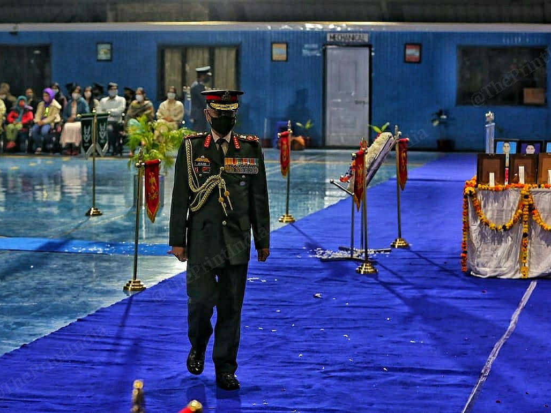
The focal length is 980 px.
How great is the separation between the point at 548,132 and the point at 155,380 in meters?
22.2

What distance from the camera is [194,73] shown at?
27470 mm

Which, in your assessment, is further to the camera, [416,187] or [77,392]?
[416,187]

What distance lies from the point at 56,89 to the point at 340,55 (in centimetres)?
774

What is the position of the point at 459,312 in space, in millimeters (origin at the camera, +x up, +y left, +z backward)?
(-809, -1406, -7533)

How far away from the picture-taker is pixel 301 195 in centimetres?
1576

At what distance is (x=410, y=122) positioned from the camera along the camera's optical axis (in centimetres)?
2682

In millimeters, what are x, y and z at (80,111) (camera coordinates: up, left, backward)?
(2348, 4821, -24410)

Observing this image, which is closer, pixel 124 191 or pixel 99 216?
pixel 99 216

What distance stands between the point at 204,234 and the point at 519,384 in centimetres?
201

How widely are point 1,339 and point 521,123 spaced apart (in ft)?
70.4

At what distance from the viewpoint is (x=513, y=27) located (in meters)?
26.0

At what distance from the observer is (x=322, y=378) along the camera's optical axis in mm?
5795

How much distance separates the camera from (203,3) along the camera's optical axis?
90.6 ft

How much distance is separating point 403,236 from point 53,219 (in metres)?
4.56

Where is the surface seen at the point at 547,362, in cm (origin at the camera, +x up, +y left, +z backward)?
(-97, -169, -612)

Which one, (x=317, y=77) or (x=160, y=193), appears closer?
(x=160, y=193)

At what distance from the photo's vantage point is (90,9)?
28413 mm

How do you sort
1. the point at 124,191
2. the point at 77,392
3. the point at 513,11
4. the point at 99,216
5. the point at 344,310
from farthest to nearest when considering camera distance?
the point at 513,11 → the point at 124,191 → the point at 99,216 → the point at 344,310 → the point at 77,392

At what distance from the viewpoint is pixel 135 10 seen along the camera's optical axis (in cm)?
2812

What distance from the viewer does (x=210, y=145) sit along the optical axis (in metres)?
5.65

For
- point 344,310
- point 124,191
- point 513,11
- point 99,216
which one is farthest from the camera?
point 513,11

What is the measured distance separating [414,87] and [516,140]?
682 inches
